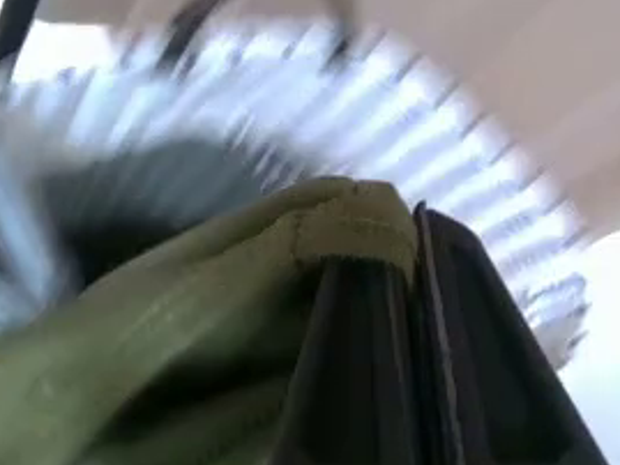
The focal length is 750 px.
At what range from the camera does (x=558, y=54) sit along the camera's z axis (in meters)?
0.81

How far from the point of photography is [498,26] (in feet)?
2.66

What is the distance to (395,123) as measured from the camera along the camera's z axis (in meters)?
0.55

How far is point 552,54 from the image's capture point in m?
0.82

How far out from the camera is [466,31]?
0.82 meters

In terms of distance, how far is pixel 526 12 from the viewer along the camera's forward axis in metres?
0.79

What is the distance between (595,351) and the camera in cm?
90.4
